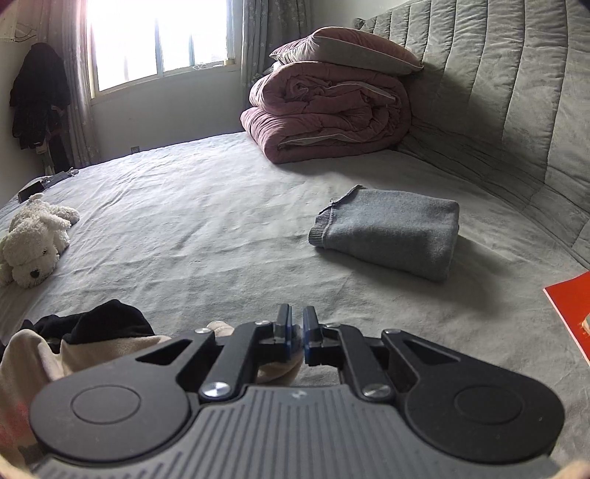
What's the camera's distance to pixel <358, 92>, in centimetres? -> 74.1 cm or so.
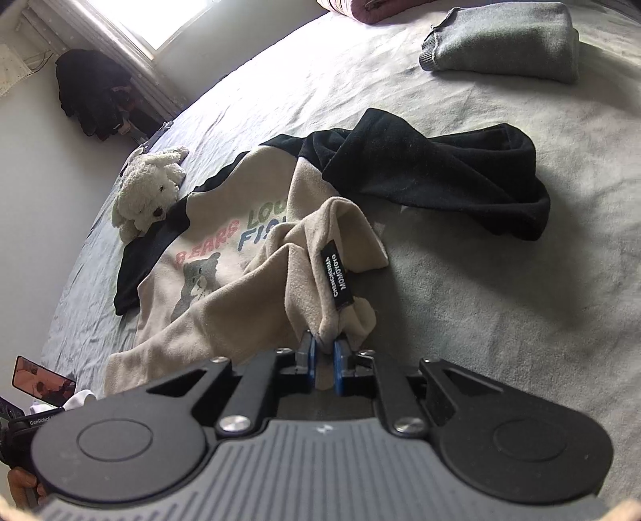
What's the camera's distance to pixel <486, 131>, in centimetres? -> 19.6 cm or so.
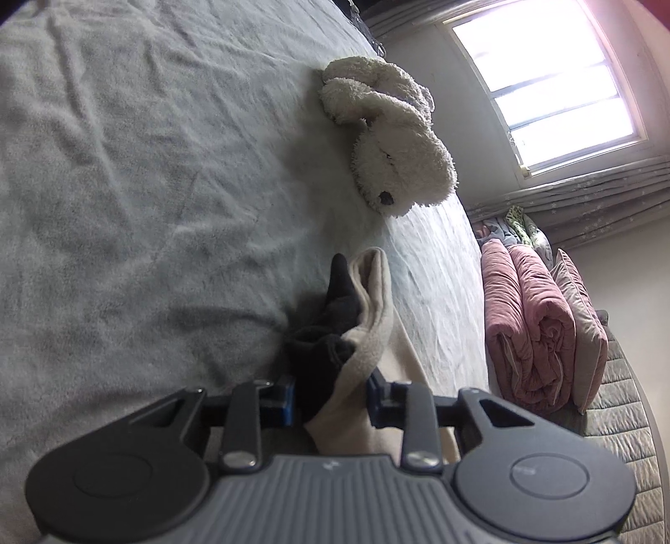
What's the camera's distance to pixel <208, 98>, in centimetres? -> 17.4 cm or so.
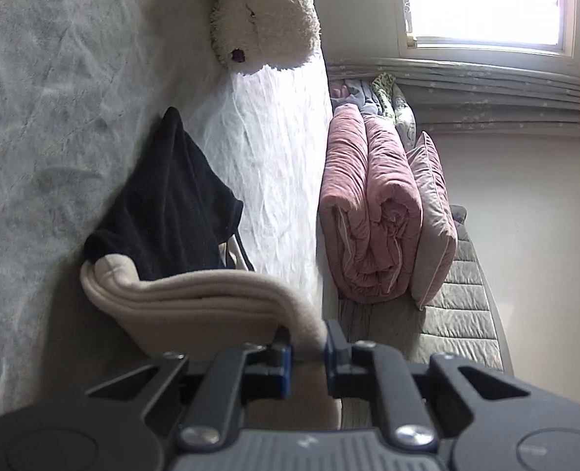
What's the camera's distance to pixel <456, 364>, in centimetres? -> 8.6 cm or so.
